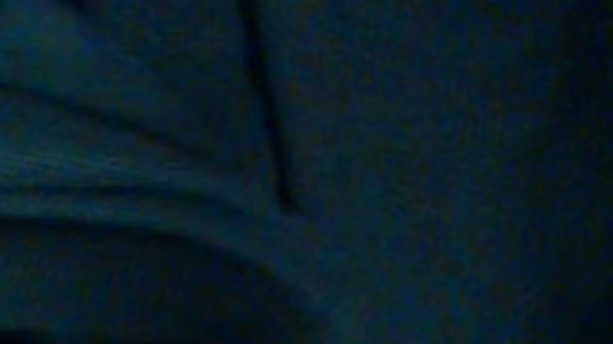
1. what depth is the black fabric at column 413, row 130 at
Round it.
I'd estimate 14 cm.
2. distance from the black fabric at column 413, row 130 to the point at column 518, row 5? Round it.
I get 4 cm.
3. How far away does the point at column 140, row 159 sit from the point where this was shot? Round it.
That's 11 cm.
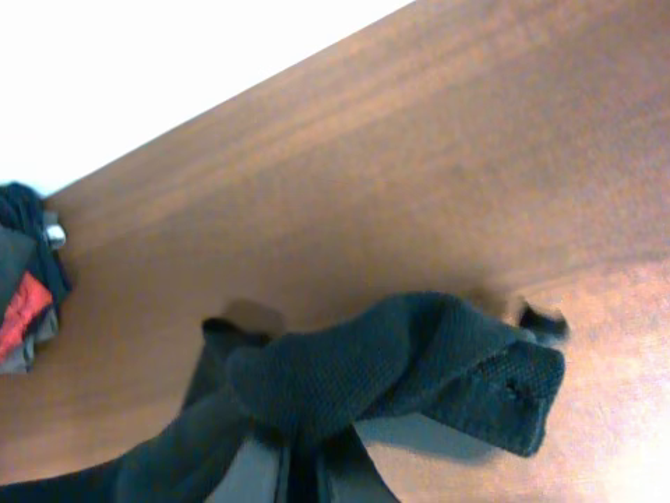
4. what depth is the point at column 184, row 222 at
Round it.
I'd estimate 68 cm.
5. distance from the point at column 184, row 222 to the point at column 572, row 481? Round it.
I get 57 cm.
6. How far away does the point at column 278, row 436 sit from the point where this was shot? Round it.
That's 7 cm.
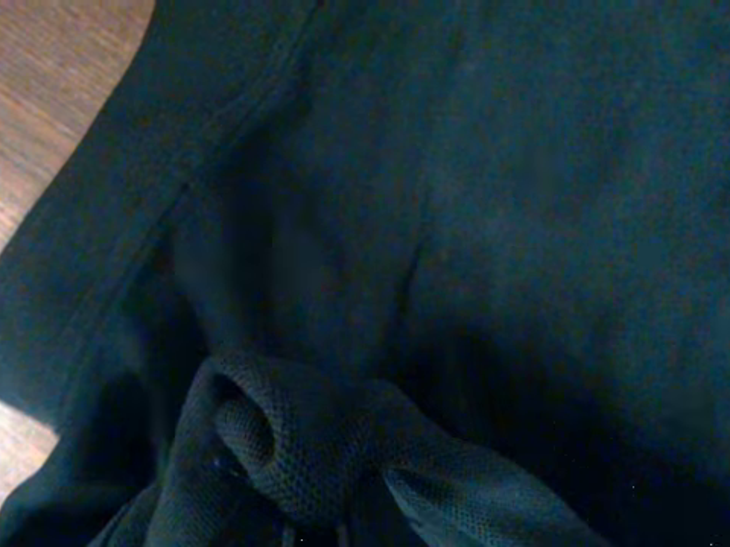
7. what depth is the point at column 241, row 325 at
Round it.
I'd estimate 16 cm.
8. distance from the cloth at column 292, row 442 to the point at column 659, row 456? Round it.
I get 16 cm.
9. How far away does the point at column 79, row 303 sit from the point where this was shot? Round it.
That's 14 cm.
